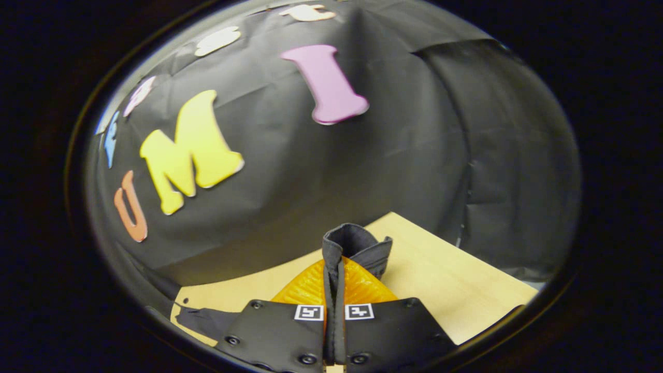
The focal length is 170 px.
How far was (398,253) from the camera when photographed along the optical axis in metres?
0.36

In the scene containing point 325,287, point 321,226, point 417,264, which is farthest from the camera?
point 321,226

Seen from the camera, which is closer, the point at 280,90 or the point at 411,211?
the point at 280,90

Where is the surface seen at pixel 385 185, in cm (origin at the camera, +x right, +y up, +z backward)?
(16.0, 2.0, -49.5)

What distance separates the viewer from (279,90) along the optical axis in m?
0.34

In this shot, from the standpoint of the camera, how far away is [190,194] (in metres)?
0.35

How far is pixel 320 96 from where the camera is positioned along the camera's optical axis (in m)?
0.37

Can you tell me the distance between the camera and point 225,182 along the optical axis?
364 mm

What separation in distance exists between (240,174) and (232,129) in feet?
0.44

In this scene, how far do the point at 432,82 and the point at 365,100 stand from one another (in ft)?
1.25

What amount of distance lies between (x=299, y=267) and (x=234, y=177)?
35.1 cm

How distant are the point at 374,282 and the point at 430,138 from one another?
609 millimetres

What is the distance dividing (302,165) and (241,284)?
1.707 ft

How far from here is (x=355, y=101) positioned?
0.40 meters

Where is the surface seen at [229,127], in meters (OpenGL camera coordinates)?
(-0.265, 0.183, -0.337)

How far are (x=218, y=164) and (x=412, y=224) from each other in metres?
0.56

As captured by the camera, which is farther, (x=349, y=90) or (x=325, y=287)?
(x=349, y=90)

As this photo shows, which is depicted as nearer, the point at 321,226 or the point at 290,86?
the point at 290,86

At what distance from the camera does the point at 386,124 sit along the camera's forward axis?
17.53 inches

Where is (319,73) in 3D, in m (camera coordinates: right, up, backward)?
(-0.038, 0.368, -0.353)

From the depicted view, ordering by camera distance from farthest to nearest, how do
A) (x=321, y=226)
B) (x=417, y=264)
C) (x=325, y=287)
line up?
(x=321, y=226)
(x=417, y=264)
(x=325, y=287)

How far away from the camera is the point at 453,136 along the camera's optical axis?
0.53m

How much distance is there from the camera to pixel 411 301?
58 millimetres
